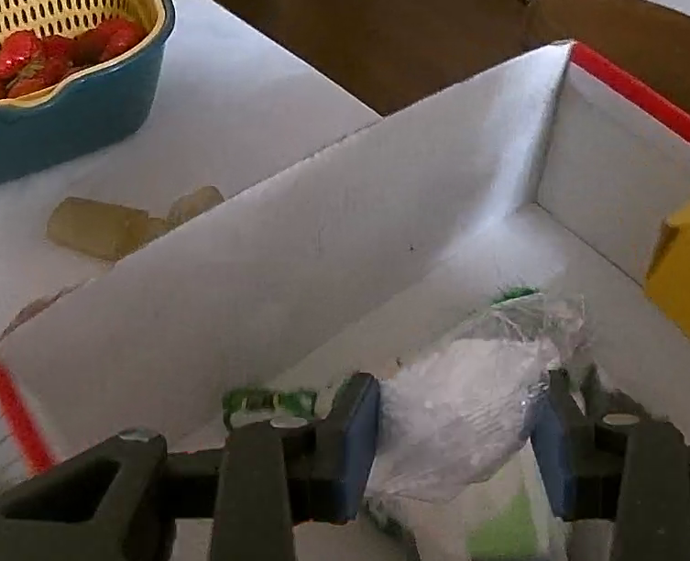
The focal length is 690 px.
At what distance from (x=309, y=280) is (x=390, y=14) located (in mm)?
1812

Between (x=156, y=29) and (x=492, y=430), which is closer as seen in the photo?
(x=492, y=430)

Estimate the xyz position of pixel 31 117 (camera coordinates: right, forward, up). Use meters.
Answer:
(-0.169, 0.331, 0.082)

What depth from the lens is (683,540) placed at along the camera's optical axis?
0.065 m

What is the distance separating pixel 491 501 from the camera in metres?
0.206

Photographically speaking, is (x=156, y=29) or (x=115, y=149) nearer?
(x=156, y=29)

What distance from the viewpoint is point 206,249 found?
0.235m

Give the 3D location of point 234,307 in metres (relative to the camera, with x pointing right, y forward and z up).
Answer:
(-0.043, 0.263, -0.011)

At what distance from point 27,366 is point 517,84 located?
231 millimetres

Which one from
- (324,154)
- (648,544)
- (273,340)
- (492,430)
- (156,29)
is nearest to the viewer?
(648,544)

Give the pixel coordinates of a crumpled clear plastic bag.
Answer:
(470,412)

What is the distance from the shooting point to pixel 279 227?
25.2cm

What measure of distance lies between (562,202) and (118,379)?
245 millimetres

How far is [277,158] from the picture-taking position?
15.97 inches

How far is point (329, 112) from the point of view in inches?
17.03

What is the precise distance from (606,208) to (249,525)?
0.982ft

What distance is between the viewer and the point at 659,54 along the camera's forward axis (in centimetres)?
48.3

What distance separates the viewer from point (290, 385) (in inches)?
12.12
